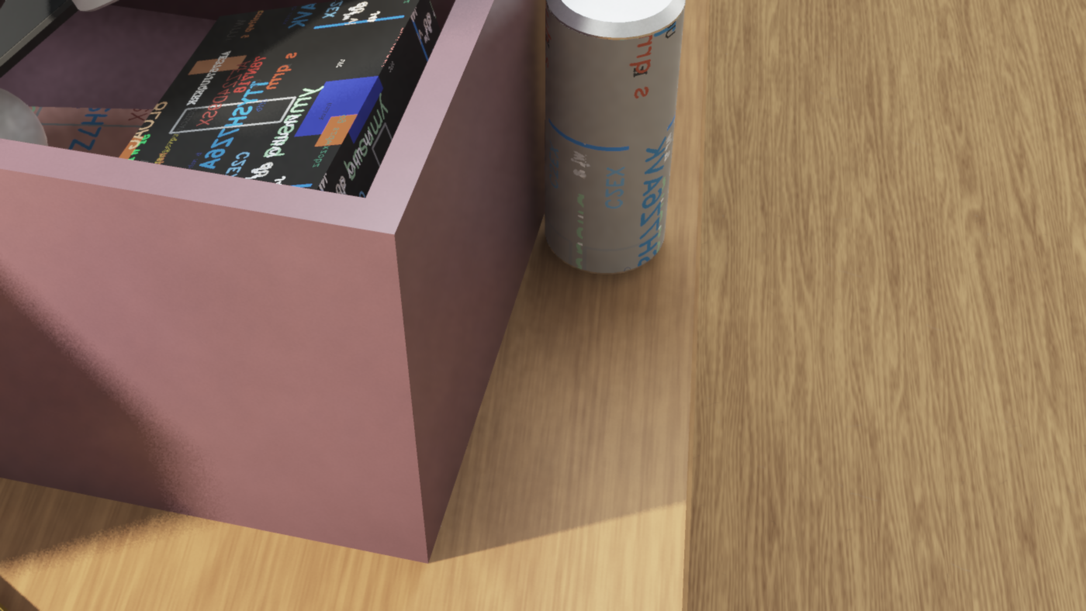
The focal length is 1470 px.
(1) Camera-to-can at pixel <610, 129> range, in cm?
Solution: 57 centimeters.
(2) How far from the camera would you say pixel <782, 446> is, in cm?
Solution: It's roughly 150 centimeters from the lens.
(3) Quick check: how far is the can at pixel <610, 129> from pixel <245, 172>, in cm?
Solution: Estimated: 14 centimeters.
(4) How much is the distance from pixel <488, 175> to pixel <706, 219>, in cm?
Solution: They're about 121 centimeters apart.
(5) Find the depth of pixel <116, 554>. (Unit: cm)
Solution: About 54 centimeters from the camera.
